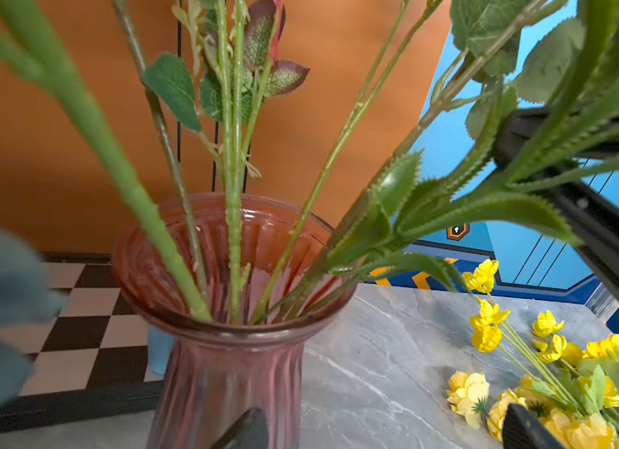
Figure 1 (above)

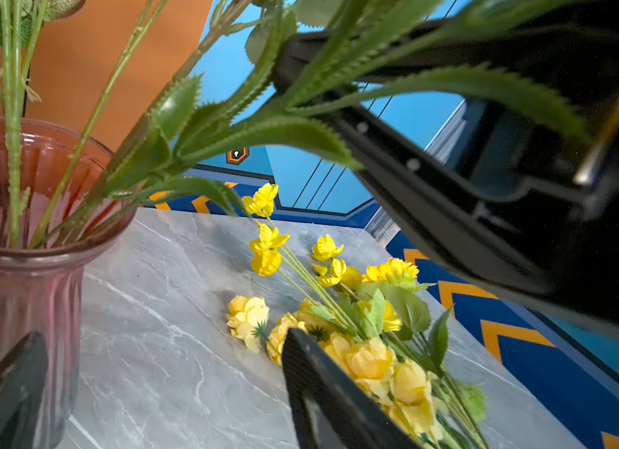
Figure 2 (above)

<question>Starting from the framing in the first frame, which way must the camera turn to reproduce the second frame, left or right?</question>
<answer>Right.</answer>
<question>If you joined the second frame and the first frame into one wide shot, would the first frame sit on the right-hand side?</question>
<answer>No.</answer>
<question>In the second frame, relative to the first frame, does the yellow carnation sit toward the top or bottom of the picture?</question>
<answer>Top.</answer>
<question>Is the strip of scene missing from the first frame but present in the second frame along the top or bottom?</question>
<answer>Bottom.</answer>
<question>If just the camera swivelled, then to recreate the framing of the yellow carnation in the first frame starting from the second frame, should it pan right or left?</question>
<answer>Left.</answer>
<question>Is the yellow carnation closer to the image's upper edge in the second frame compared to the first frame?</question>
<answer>Yes.</answer>
